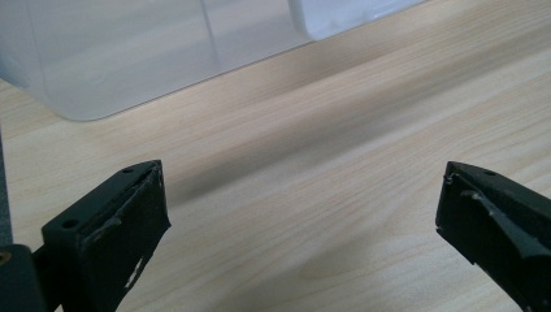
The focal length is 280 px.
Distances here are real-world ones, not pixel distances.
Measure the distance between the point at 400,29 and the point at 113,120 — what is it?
0.577 feet

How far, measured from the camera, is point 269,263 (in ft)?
0.413

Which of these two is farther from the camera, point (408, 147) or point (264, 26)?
point (264, 26)

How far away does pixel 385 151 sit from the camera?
5.70 inches

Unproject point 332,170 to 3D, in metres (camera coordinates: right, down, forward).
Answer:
(0.028, 0.007, 0.141)

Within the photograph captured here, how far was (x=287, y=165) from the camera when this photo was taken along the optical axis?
0.465 feet

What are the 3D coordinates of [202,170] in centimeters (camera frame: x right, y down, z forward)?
(-3.7, 0.7, 14.1)

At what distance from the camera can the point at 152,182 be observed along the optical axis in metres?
0.084

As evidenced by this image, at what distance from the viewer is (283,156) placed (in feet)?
0.471

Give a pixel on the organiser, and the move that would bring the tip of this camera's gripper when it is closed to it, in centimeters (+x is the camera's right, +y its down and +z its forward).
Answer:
(130, 59), offset (-9.4, -6.4, 5.0)

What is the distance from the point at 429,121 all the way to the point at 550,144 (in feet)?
0.205

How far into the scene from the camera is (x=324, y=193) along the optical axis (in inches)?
5.39

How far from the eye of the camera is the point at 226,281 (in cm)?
12.3

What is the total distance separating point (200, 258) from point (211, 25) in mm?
134

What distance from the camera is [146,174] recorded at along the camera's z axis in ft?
0.271

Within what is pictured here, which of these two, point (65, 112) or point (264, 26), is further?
point (264, 26)

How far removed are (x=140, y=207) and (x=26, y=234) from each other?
0.096m

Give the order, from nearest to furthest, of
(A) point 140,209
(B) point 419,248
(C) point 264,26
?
(A) point 140,209
(B) point 419,248
(C) point 264,26
